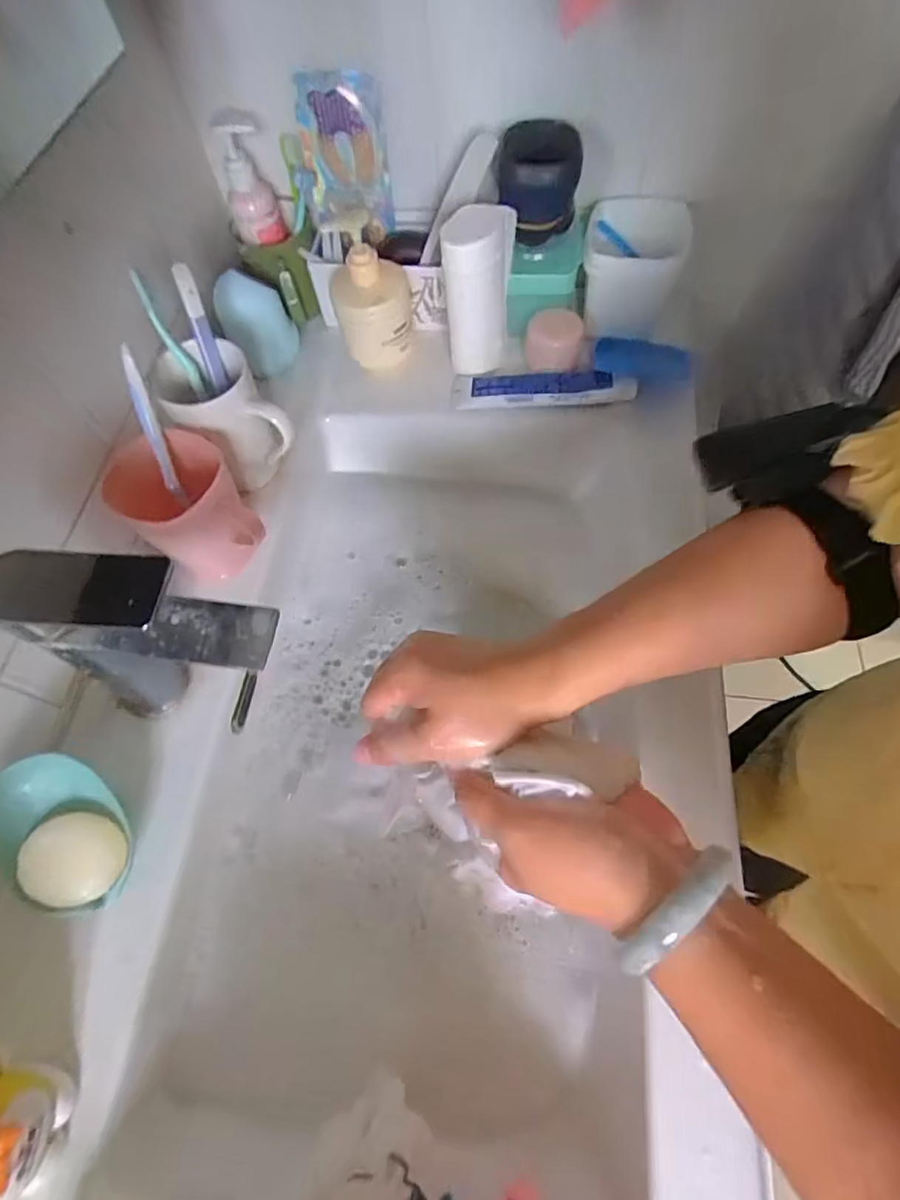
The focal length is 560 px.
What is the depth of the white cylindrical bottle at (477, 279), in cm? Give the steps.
Edge pixels: (479, 203), (467, 376)
True size ≈ 16.5 cm
Apparent size = √((479 - 467)² + (376 - 203)²) = 173 px
Distance = focal length × true size / apparent size = 560 × 16.5 / 173 = 53.4 cm
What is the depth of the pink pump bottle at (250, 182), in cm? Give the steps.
Edge pixels: (226, 108), (266, 246)
True size ≈ 14.0 cm
Apparent size = √((266 - 226)² + (246 - 108)²) = 144 px
Distance = focal length × true size / apparent size = 560 × 14.0 / 144 = 54.4 cm
